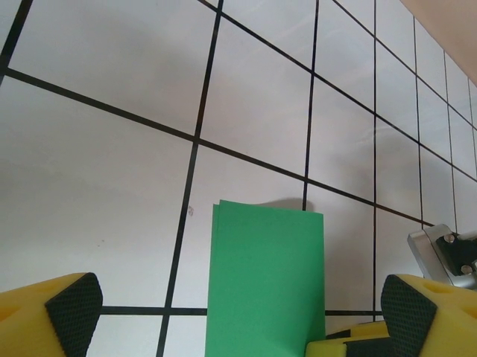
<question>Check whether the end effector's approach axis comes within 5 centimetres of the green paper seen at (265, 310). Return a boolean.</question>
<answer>False</answer>
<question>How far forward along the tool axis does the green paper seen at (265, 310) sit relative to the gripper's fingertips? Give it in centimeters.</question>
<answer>6.8 centimetres.</answer>
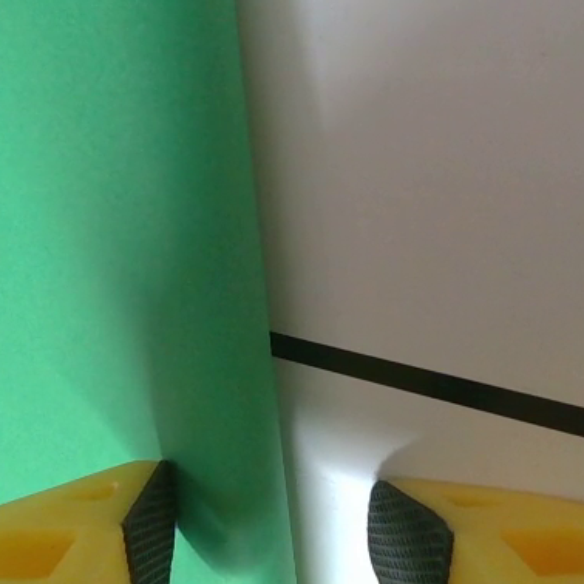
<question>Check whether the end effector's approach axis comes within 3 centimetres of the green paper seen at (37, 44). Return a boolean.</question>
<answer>False</answer>
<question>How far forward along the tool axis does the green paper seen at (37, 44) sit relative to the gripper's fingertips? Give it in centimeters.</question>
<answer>0.9 centimetres.</answer>
